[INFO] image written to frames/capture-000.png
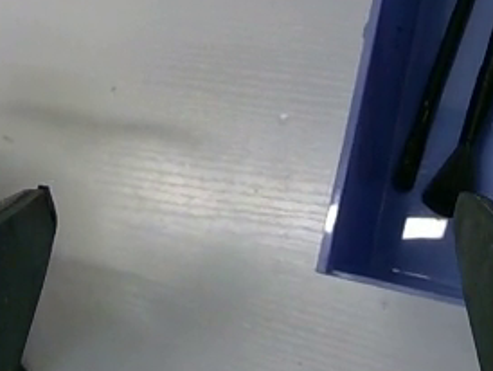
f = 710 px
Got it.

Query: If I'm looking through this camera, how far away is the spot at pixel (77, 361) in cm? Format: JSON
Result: {"value_cm": 40.3}
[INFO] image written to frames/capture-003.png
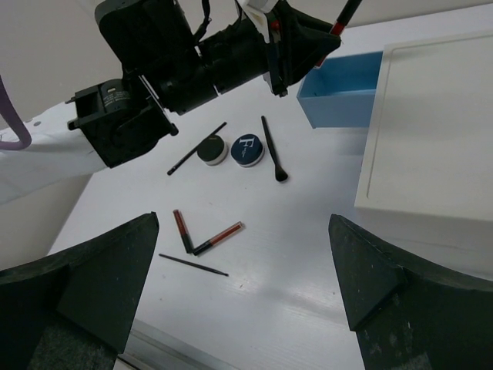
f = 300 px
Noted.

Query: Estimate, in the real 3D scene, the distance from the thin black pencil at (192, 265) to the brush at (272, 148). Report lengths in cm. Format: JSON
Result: {"value_cm": 26.1}
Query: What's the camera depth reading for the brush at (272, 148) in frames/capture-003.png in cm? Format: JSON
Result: {"value_cm": 58.1}
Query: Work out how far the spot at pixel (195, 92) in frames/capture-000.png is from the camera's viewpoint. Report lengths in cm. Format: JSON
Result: {"value_cm": 39.6}
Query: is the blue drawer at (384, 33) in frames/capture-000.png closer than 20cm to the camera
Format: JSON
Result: {"value": false}
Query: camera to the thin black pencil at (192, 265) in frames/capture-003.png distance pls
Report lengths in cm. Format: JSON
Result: {"value_cm": 53.9}
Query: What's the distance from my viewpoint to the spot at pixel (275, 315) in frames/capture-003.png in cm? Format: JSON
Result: {"value_cm": 43.7}
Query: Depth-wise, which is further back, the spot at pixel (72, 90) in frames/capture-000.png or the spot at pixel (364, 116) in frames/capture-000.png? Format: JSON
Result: {"value": "spot at pixel (72, 90) in frames/capture-000.png"}
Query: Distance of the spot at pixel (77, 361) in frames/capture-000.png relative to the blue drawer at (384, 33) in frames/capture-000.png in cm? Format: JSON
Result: {"value_cm": 24.5}
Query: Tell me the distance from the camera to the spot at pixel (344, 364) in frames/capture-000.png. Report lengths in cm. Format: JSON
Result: {"value_cm": 34.9}
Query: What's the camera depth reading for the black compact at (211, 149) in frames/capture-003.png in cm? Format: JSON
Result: {"value_cm": 62.7}
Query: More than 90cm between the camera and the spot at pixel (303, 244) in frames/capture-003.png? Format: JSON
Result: {"value": false}
